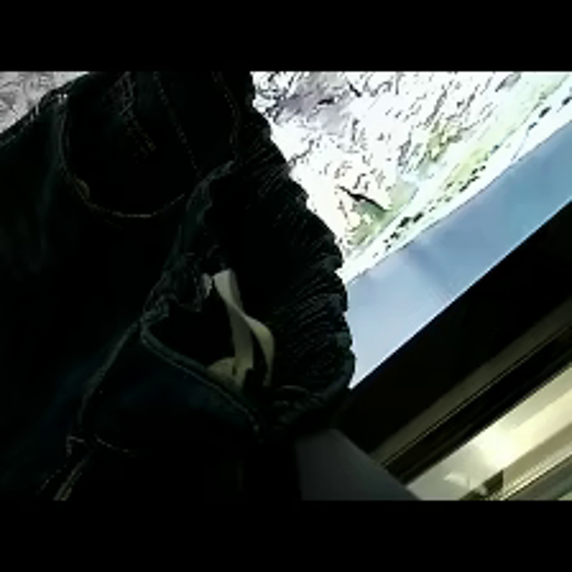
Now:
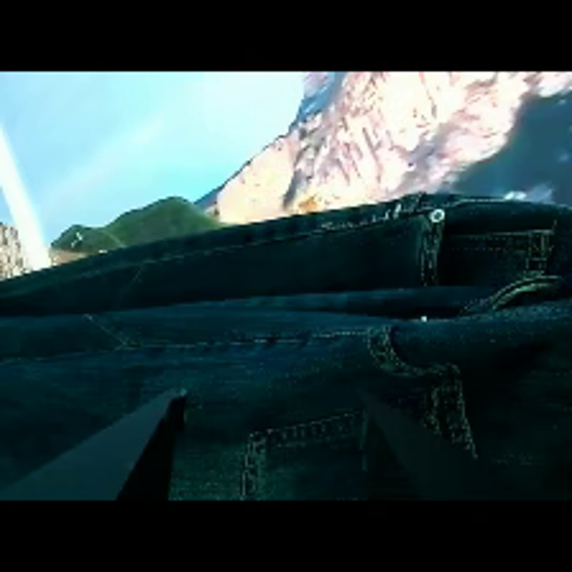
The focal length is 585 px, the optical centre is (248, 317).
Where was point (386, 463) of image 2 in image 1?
on the gripper
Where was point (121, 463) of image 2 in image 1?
on the gripper
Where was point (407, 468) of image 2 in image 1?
on the gripper
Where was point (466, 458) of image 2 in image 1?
on the gripper
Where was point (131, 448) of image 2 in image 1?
on the gripper
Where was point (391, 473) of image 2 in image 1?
on the gripper
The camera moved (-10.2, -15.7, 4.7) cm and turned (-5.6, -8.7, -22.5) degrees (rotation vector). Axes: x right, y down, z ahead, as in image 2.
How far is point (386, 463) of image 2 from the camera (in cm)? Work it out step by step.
Same point in image 1: it moves with the camera, so can't triangulate
Depth ≈ 15.0 cm
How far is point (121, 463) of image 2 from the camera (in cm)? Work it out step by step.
Same point in image 1: it moves with the camera, so can't triangulate
Depth ≈ 14.8 cm
